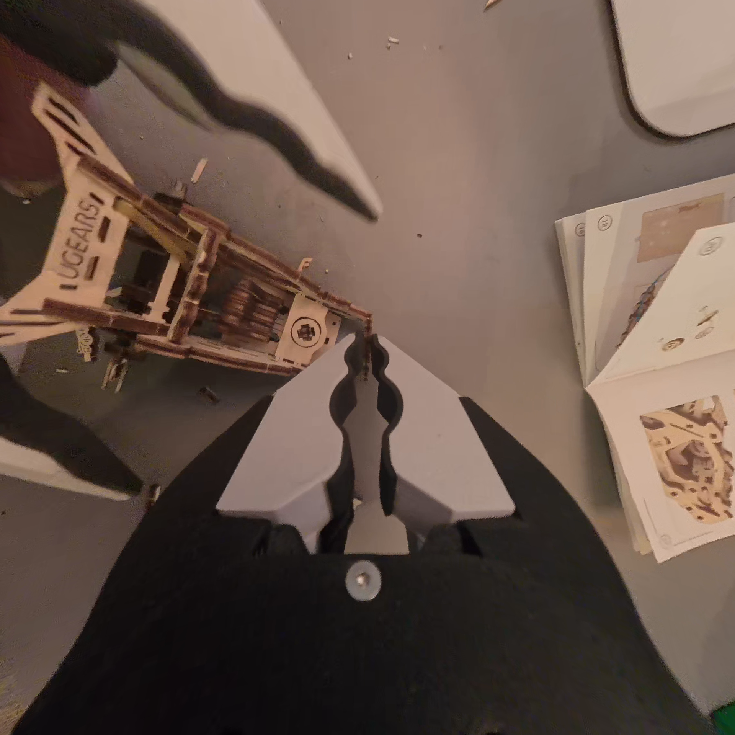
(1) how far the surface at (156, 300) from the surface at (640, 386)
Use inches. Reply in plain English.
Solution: Just about 9 inches.
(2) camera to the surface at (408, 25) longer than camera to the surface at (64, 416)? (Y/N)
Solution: Y
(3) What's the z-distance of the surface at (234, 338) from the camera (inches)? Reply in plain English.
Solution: Depth: 5 inches.
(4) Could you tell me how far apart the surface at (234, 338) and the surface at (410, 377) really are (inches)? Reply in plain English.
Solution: Around 3 inches, point to point.
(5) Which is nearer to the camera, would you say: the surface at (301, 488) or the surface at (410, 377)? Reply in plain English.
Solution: Going with the surface at (301, 488).
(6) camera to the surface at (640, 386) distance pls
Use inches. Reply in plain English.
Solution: 6 inches or so.
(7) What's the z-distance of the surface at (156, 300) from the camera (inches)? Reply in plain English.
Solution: It's roughly 4 inches from the lens.
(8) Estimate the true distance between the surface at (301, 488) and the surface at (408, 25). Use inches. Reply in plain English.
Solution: Around 8 inches.
